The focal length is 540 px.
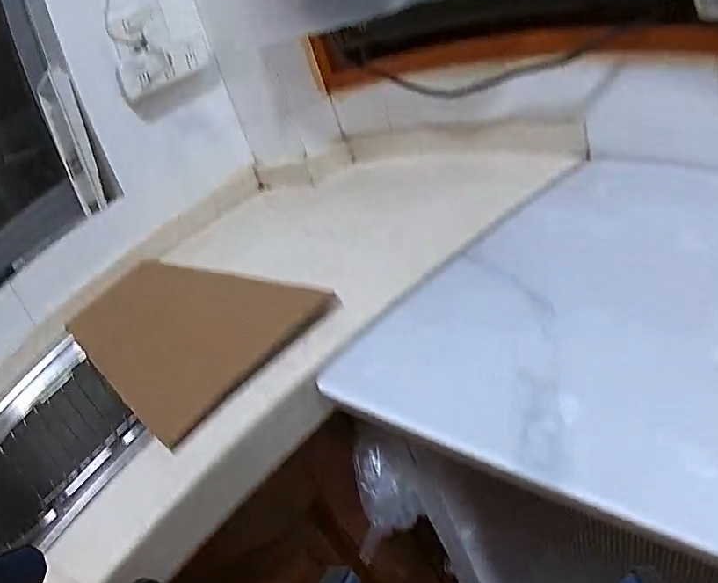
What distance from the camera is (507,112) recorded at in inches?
23.26

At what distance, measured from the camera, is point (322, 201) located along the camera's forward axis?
69.1 centimetres

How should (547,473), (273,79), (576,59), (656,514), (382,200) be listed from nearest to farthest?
(656,514) → (547,473) → (576,59) → (382,200) → (273,79)

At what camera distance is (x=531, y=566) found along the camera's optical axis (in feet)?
1.18

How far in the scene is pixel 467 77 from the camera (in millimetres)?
602

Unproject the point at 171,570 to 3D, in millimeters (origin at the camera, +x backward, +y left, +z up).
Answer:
(-293, 126, -161)

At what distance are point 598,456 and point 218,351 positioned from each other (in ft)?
0.98

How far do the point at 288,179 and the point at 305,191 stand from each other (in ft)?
0.28

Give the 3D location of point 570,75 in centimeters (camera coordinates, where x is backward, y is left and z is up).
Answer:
(-50.7, -20.1, 23.8)

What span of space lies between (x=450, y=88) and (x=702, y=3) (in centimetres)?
32.5

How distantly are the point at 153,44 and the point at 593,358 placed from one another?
77.4 cm

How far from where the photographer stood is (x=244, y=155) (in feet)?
2.94

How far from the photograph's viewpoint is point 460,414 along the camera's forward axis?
0.27 meters

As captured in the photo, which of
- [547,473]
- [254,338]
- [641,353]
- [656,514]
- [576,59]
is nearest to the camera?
[656,514]

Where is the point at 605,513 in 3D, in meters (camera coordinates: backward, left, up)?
(-0.190, -0.100, -0.089)

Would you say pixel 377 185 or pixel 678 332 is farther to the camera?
pixel 377 185

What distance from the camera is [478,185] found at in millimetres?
552

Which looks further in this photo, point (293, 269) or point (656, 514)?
point (293, 269)

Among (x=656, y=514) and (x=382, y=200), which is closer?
(x=656, y=514)

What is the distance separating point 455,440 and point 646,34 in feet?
1.38

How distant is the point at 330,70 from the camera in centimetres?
76.7

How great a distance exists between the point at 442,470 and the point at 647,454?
0.17m

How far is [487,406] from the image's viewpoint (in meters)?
0.27
